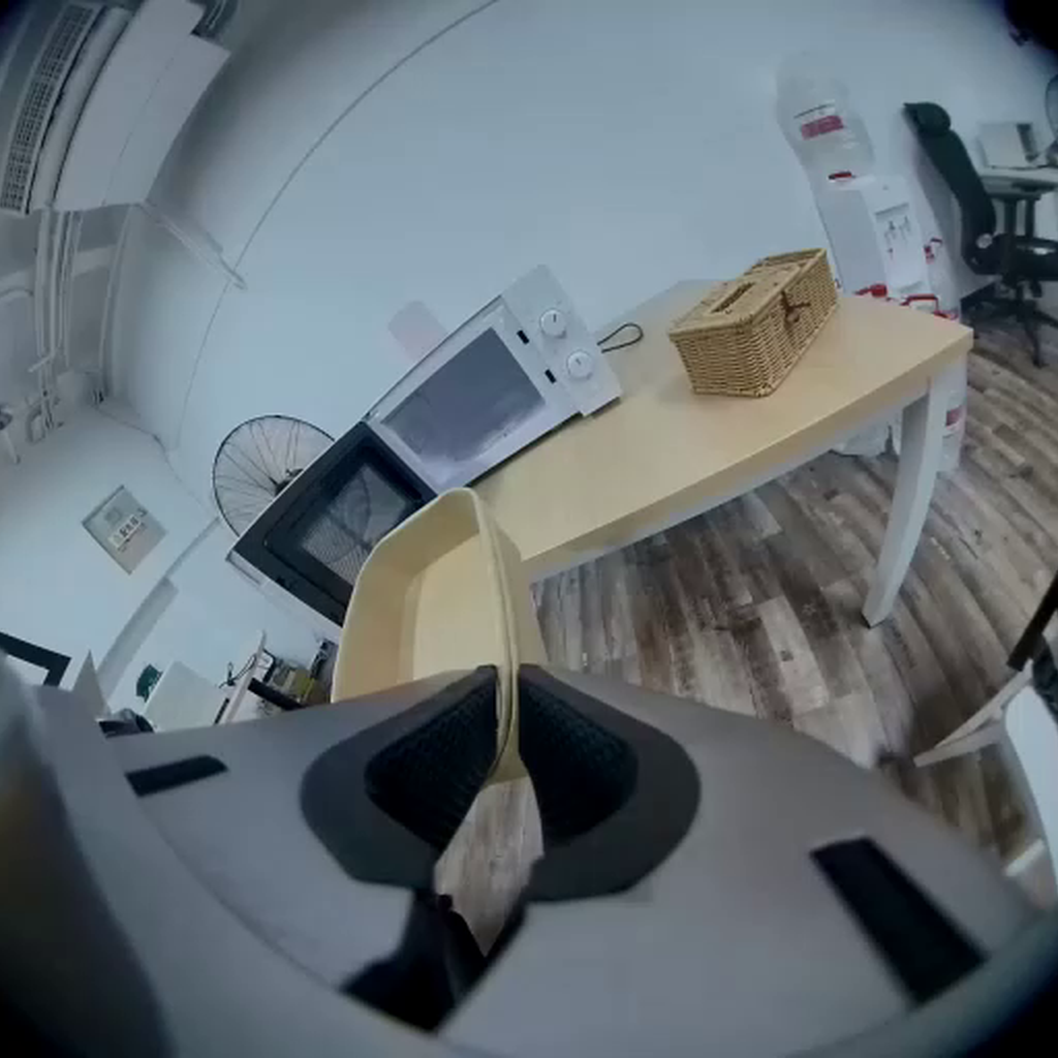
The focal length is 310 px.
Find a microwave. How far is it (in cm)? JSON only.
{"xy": [525, 364], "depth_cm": 52.0}
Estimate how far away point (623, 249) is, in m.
0.863
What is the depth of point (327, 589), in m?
0.389
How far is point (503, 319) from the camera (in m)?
0.471
